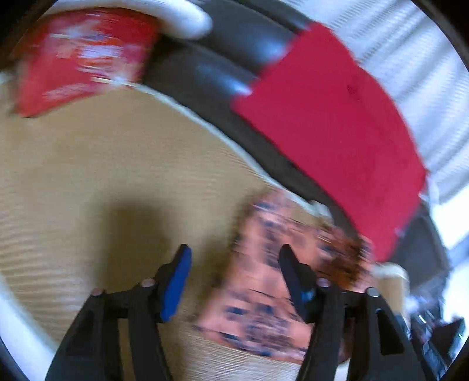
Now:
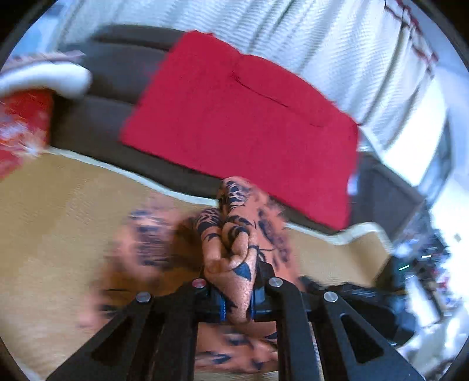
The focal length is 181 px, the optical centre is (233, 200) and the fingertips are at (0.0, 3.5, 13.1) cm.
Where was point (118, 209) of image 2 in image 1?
[232, 188]
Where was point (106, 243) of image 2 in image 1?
[223, 225]
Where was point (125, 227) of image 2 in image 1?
[251, 219]
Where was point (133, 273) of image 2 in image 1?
[254, 270]
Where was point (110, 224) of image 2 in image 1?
[226, 204]
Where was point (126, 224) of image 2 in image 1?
[251, 214]
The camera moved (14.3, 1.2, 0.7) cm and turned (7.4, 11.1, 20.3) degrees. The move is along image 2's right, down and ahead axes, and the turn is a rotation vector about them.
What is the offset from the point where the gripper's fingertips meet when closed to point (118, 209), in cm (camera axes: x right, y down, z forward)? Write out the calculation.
In image 1: (232, 188)
Lens distortion: too large to triangulate
Depth by eye ≈ 26.5 cm
Right of the camera ≈ -19.9 cm
Down from the camera ≈ 1.4 cm
From the fingertips = (right, down, depth) - fingertips = (-19.9, 1.4, 26.5) - (0.0, 3.5, 13.1) = (-19.9, -2.1, 13.4) cm
Between the fingers? no
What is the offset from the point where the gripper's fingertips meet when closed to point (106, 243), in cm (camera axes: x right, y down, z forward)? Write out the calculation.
In image 1: (223, 225)
Lens distortion: too large to triangulate
Depth by eye ≈ 20.1 cm
Right of the camera ≈ -17.8 cm
Down from the camera ≈ 5.9 cm
From the fingertips = (right, down, depth) - fingertips = (-17.8, 5.9, 20.1) - (0.0, 3.5, 13.1) = (-17.8, 2.4, 7.0) cm
Between the fingers? no
